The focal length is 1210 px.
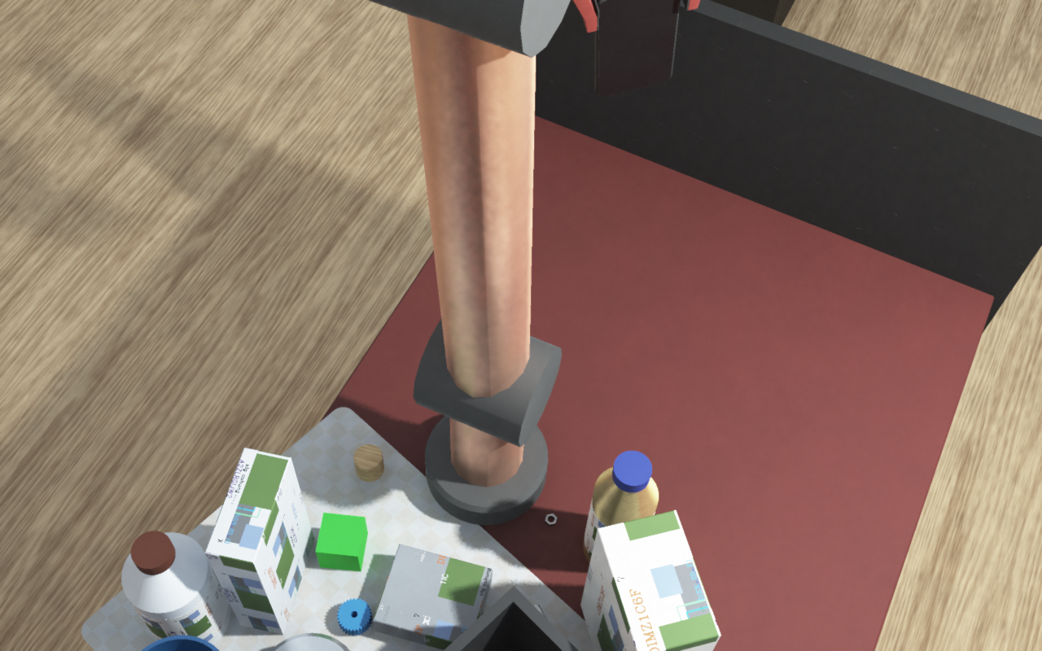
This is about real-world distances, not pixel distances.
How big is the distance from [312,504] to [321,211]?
1289mm

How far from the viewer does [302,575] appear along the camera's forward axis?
1.047 m

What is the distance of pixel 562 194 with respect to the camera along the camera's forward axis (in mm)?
1283

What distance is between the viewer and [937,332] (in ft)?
3.957

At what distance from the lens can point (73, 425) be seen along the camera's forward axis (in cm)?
204.5

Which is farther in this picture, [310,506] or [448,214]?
[310,506]

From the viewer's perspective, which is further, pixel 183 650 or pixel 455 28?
pixel 183 650

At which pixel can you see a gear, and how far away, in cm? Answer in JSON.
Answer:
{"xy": [356, 622], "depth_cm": 101.4}

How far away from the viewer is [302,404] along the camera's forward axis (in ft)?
6.830

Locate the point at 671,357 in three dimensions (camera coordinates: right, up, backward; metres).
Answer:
(0.146, -0.031, -1.180)

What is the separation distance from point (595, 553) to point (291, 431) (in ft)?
3.968

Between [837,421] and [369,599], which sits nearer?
[369,599]

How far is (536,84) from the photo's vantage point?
1.299 meters

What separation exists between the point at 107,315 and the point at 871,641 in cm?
155.9

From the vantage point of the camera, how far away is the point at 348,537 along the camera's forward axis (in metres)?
1.030

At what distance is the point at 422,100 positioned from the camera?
632mm

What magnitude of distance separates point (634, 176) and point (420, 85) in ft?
2.294

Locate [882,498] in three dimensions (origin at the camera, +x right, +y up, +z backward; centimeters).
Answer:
(33.0, -15.8, -110.8)
